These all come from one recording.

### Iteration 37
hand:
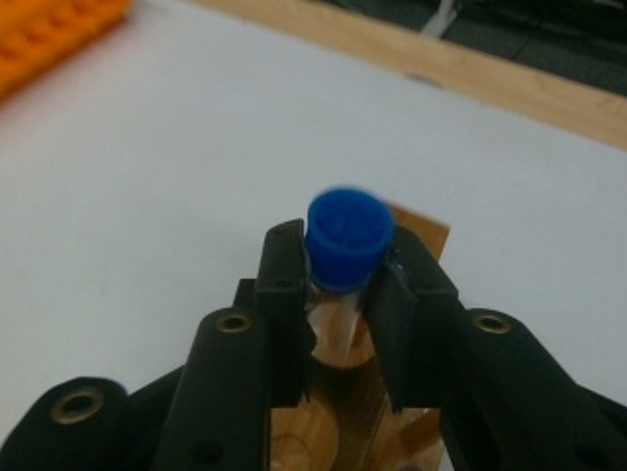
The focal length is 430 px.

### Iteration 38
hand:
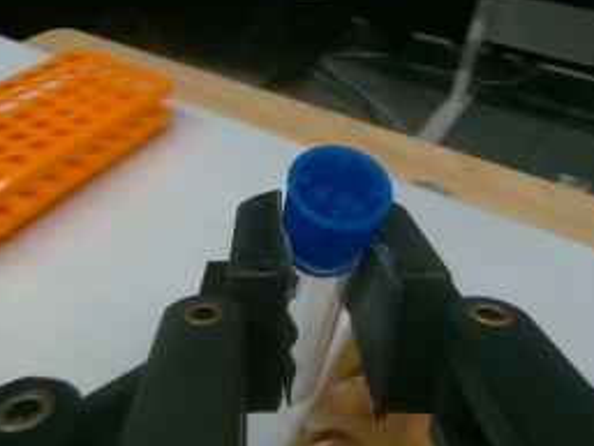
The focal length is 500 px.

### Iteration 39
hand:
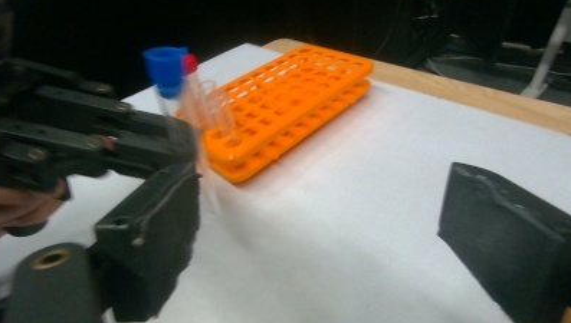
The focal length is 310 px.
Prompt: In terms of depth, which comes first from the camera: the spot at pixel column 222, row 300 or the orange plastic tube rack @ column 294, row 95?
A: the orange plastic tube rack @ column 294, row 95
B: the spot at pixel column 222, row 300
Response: B: the spot at pixel column 222, row 300

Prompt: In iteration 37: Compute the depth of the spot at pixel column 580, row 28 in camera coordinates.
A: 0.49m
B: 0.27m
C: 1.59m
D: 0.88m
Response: C: 1.59m

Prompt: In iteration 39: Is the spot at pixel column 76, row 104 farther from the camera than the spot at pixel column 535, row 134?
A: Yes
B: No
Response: B: No

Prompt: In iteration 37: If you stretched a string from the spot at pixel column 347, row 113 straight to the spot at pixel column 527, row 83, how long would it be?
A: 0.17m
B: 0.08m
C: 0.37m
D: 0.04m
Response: A: 0.17m

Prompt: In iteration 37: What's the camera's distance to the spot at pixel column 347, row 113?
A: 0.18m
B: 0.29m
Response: B: 0.29m

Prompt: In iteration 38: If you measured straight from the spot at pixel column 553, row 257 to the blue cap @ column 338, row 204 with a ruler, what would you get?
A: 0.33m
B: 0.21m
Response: A: 0.33m

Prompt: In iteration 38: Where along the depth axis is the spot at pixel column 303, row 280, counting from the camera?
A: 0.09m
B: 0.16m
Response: A: 0.09m

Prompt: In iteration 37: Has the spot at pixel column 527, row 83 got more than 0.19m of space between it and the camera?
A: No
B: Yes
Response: B: Yes

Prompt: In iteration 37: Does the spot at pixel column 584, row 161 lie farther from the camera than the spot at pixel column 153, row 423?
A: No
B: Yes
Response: B: Yes

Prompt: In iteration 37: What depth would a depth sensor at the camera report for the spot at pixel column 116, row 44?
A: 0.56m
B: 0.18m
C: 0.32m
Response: C: 0.32m

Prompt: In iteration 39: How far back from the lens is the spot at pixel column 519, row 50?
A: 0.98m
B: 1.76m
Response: B: 1.76m

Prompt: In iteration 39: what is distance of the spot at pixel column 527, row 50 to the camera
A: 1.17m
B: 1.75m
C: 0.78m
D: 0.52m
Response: B: 1.75m

